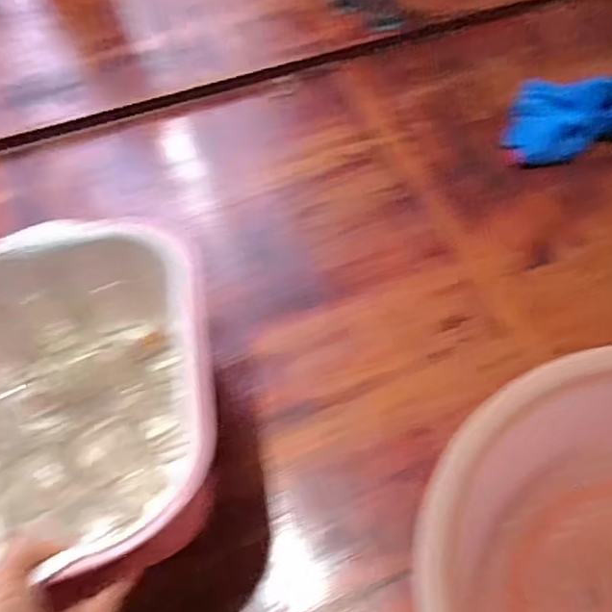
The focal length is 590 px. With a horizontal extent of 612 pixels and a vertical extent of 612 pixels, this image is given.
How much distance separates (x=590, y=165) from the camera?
2.190ft

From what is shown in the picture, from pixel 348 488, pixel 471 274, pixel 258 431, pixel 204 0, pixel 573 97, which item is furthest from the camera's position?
pixel 204 0

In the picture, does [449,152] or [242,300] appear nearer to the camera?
[242,300]

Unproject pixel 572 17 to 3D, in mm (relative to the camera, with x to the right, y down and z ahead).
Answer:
(394, -415, 880)

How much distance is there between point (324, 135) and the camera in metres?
0.793

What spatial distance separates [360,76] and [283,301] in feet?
1.229

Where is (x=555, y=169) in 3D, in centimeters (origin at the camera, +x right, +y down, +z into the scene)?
(29.3, -15.7, 67.7)

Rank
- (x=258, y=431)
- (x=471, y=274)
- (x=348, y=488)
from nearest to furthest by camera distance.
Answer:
(x=348, y=488), (x=258, y=431), (x=471, y=274)

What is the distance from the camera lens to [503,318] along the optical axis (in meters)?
0.555

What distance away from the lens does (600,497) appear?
414 millimetres

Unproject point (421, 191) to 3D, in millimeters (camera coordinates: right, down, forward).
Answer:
(137, -126, 689)

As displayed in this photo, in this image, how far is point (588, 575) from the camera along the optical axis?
0.392 meters

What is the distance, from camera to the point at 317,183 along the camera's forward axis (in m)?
0.723

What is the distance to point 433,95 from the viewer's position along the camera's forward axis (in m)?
0.804

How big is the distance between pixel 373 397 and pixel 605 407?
0.209 meters

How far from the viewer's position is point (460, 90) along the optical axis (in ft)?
2.611

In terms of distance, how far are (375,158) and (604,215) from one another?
0.270 meters

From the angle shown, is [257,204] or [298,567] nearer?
[298,567]

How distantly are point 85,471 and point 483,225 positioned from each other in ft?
1.485

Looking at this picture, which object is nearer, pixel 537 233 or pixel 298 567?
pixel 298 567

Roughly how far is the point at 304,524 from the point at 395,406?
132 millimetres

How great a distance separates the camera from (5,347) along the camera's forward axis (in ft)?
1.753

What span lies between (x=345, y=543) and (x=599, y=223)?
16.84 inches
